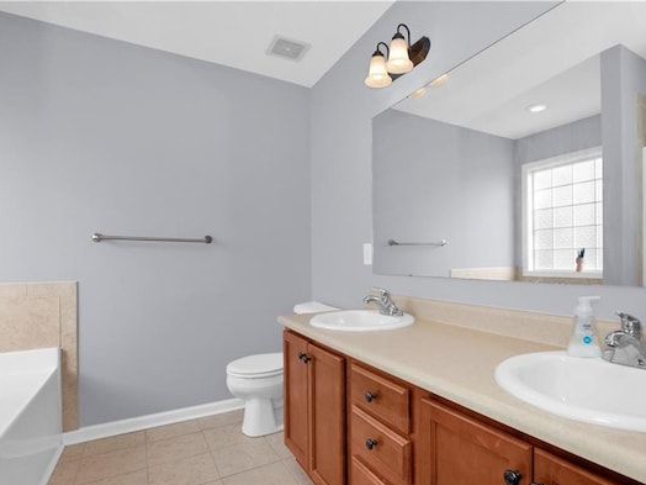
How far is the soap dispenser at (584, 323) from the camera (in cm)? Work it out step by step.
Opposite edges: (584, 296), (584, 357)
Actual span ≈ 16.6 cm
Span in pixels = 357 - 296 = 61 px
Focal length ≈ 370 px
Depth = focal length · actual span / span in pixels = 370 · 16.6 / 61 = 100.7 cm
